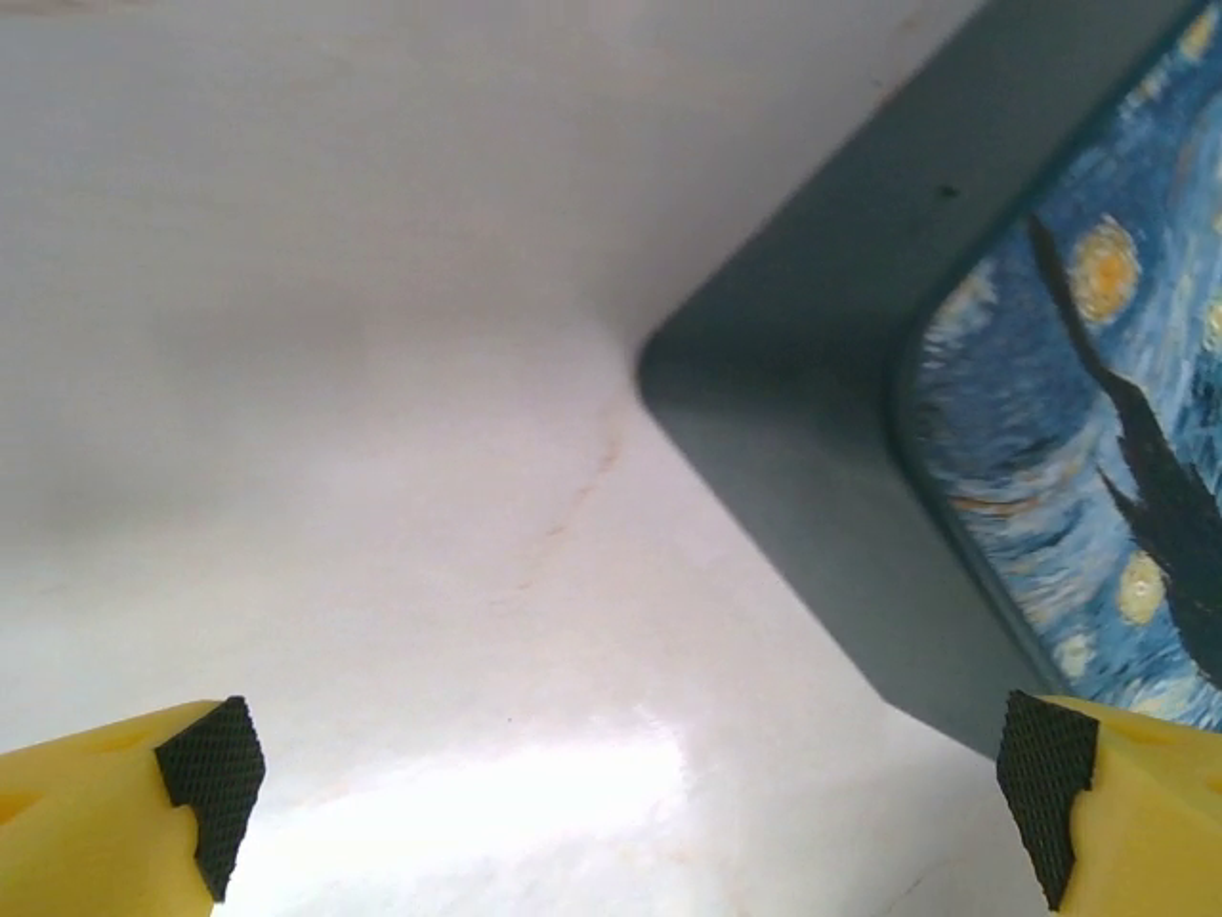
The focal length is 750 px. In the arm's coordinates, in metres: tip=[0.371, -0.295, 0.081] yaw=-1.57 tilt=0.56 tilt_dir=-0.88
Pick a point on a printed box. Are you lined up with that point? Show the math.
Printed box: at (1070, 423)
Spot straight below the gripper: (491, 610)
Gap right in the picture ≈ 0.057 m
Gap up in the picture ≈ 0.038 m
Picture right, in the arm's axes = (cos(yaw), sin(yaw)) = (cos(-1.57), sin(-1.57)) = (0.001, -1.000)
Picture up, in the arm's axes = (-sin(yaw), cos(yaw)) = (1.000, 0.001)
Move = gap right * picture right + gap up * picture up = 0.057 * (0.001, -1.000) + 0.038 * (1.000, 0.001) = (0.038, -0.057) m
Goal = tip + move = (0.371, -0.295) + (0.038, -0.057) = (0.409, -0.352) m
Length of the move = sqrt(0.038^2 + (-0.057)^2) = 0.069 m
Lined up (within 0.02 m)? 0.069 >= 0.02, so no
